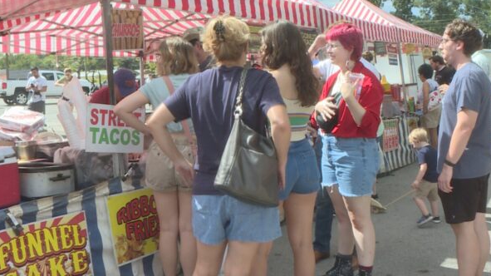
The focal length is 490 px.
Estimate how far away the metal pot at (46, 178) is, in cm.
333.4
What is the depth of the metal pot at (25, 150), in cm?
410.5
